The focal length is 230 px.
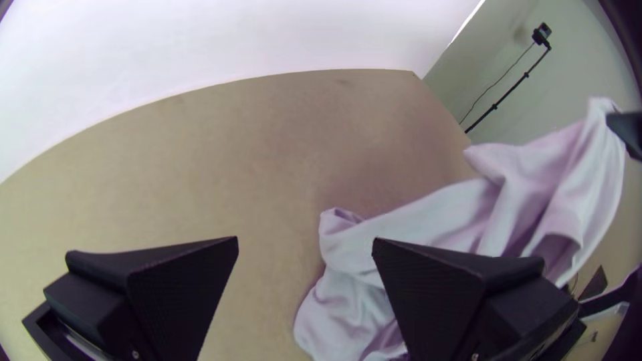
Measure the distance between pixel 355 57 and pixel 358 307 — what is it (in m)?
0.482

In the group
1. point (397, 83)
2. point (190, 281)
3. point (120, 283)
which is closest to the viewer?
point (120, 283)

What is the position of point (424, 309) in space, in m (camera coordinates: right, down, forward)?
(0.039, 0.042, 0.061)

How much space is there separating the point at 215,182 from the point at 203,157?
0.120ft

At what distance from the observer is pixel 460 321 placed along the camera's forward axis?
0.043m

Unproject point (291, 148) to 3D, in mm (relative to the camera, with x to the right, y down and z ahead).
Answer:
(-19, -44, 296)

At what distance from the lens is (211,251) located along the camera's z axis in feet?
0.259

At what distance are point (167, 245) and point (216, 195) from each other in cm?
7.6

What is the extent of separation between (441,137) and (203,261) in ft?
1.685

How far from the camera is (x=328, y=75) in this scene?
0.399 meters

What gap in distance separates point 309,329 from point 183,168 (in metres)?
0.222

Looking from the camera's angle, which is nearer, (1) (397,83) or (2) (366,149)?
(2) (366,149)

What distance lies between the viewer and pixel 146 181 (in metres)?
0.213

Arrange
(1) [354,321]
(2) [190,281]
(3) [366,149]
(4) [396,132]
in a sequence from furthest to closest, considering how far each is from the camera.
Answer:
(4) [396,132], (3) [366,149], (1) [354,321], (2) [190,281]

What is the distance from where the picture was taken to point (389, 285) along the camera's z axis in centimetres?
8.7

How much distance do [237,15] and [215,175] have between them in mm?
219

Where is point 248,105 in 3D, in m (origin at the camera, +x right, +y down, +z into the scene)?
(-0.081, -0.108, 0.305)

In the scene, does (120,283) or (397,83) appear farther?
(397,83)

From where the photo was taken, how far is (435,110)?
1.611 ft

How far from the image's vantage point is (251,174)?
26.1 cm

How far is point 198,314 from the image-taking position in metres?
0.066

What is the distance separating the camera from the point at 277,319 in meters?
0.198

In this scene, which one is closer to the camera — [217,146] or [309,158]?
[217,146]
